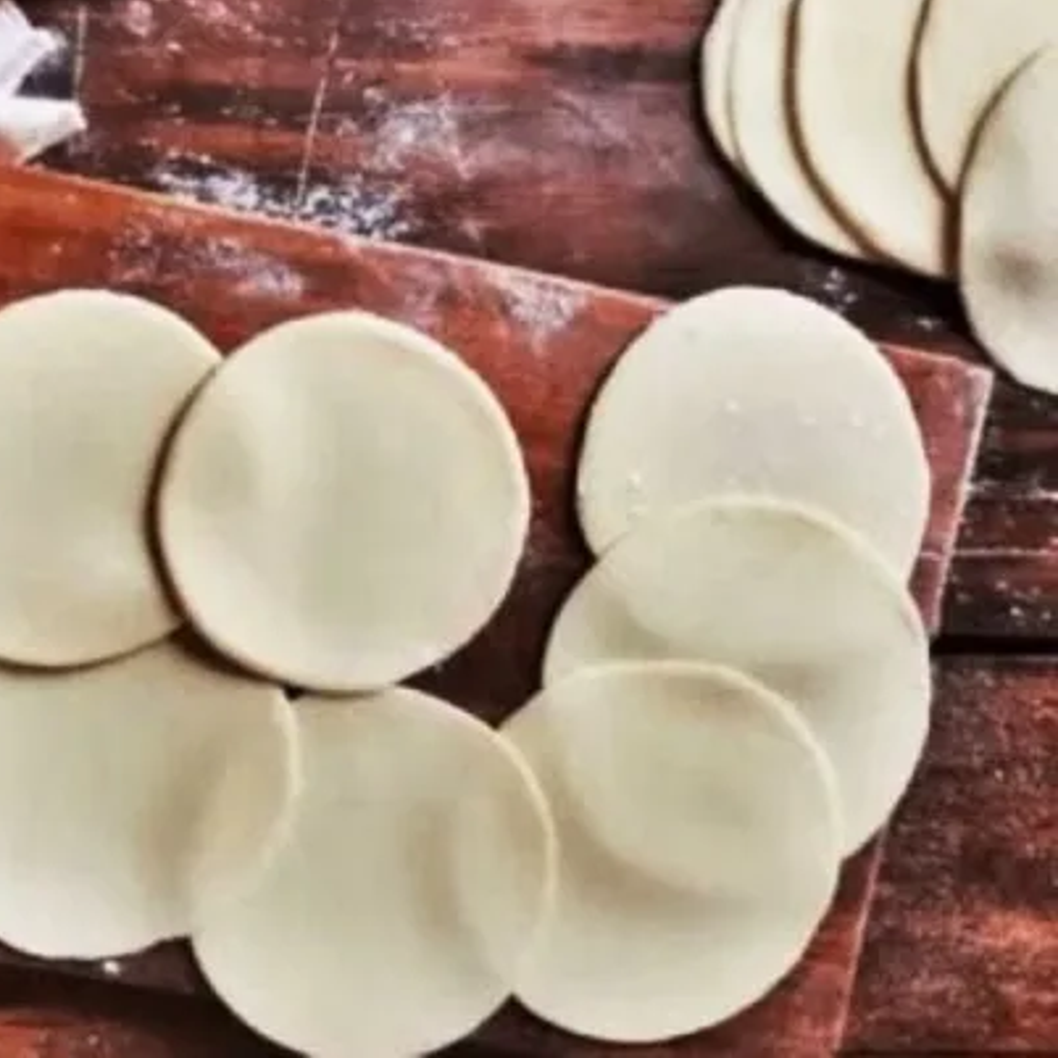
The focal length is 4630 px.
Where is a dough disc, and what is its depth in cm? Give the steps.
Position in the image: (769, 632)
Edge pixels: (614, 548), (927, 714)
Size in pixels = √((927 - 614)² + (714 - 548)²) = 354 px
Real size ≈ 10.8 cm
Distance = focal length · real size / size in pixels = 4630 · 10.8 / 354 = 141.3 cm
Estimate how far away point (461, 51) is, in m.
1.465
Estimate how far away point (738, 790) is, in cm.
140.7
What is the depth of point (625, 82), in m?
1.466
